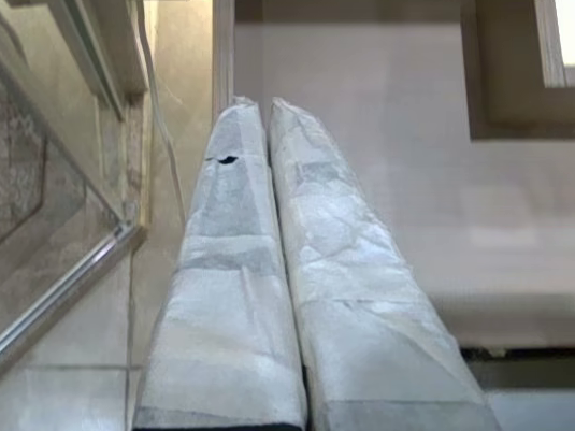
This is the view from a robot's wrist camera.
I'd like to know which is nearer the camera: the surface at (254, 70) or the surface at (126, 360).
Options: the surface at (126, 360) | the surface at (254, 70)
the surface at (254, 70)
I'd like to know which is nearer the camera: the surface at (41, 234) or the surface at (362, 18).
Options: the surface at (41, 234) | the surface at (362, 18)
the surface at (362, 18)
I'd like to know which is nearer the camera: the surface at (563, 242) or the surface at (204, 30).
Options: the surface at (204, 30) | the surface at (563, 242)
the surface at (563, 242)
